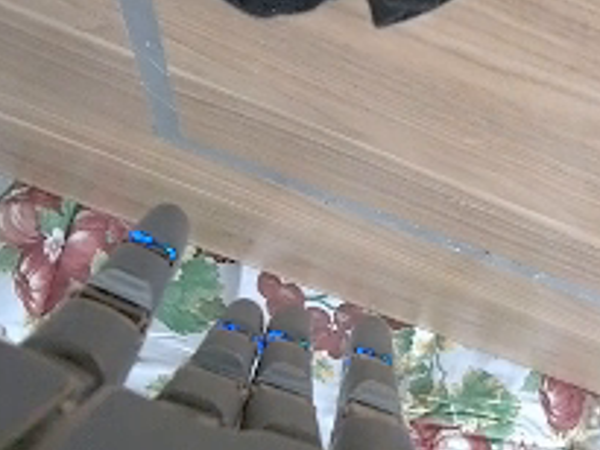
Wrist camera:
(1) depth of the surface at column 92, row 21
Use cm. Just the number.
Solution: 35.4
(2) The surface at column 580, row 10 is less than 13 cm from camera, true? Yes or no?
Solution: no
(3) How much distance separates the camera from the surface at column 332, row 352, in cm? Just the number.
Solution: 67.6
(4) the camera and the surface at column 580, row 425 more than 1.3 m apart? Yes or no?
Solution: no
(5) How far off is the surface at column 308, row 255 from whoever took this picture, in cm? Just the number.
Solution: 57.9
